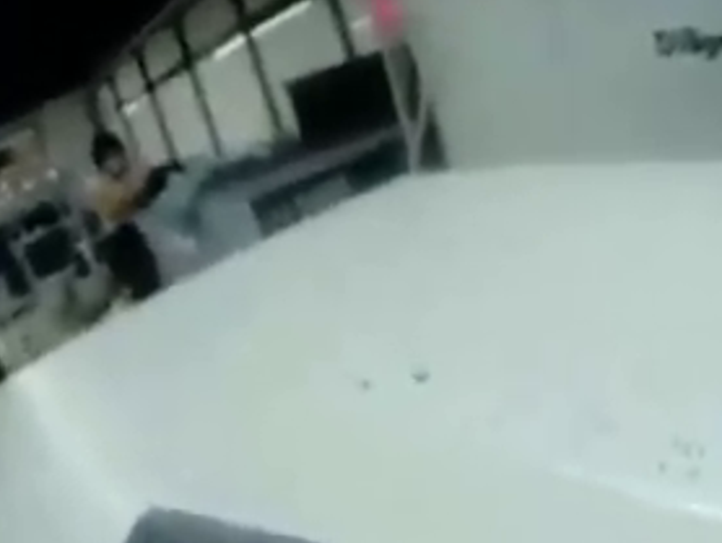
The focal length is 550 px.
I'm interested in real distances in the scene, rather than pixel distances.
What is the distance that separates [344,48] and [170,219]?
2015 mm

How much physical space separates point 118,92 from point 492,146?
15.105 ft

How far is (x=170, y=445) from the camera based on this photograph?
1.059 ft

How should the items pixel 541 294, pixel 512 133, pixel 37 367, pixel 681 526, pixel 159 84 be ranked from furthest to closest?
1. pixel 159 84
2. pixel 512 133
3. pixel 37 367
4. pixel 541 294
5. pixel 681 526

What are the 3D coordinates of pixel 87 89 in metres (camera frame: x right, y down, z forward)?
(-2.840, -2.031, 5.131)

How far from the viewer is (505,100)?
8.060 ft

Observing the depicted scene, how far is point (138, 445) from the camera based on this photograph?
0.332 m

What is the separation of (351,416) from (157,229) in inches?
96.09

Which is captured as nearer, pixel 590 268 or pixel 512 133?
pixel 590 268

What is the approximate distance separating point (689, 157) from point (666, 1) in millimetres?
679

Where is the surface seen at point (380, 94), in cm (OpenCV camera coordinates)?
(13.1, -112.0, 336.4)

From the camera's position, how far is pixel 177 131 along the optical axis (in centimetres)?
527.5

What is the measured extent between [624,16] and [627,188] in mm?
1901

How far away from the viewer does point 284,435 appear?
11.91 inches

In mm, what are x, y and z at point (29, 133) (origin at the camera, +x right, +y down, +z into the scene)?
(-3274, -1509, 4727)

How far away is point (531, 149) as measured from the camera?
8.170ft

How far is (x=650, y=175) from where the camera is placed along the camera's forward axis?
630 millimetres

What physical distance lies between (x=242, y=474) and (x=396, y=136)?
2503mm

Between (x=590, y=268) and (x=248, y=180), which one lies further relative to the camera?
(x=248, y=180)

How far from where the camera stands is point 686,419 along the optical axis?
0.217 m

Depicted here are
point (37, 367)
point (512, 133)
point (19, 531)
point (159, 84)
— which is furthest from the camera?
point (159, 84)

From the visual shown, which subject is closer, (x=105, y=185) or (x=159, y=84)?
(x=105, y=185)

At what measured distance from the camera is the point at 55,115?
491.5 centimetres
